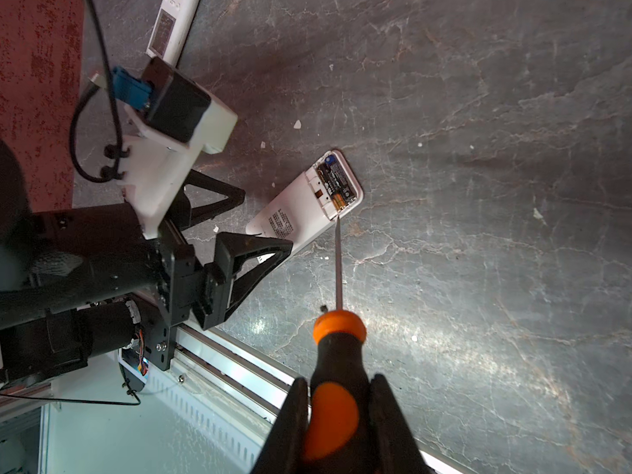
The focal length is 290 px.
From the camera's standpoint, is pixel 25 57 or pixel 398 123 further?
pixel 25 57

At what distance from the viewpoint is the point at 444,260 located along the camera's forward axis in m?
0.224

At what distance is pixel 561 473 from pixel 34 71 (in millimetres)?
872

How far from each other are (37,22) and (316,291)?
687mm

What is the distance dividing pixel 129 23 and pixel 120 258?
448 millimetres

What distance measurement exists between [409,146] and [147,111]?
0.183 m

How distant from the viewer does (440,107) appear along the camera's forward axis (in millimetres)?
220

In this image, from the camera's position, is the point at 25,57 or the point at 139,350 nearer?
the point at 139,350

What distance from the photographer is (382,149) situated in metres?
0.248

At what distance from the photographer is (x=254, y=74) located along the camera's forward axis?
324 millimetres

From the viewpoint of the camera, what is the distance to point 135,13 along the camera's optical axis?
448mm

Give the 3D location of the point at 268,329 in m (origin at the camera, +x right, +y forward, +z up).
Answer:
(-0.050, 0.328, -0.094)

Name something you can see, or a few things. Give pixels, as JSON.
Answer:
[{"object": "screwdriver", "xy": [337, 361]}]

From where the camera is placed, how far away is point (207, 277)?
20.4cm

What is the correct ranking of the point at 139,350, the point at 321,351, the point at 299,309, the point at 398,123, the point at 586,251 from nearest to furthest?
1. the point at 321,351
2. the point at 586,251
3. the point at 398,123
4. the point at 299,309
5. the point at 139,350

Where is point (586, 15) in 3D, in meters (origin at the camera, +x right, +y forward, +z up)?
(0.172, 0.170, 0.131)

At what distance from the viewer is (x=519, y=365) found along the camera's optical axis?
20.0 centimetres

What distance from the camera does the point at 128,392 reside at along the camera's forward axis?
474 mm
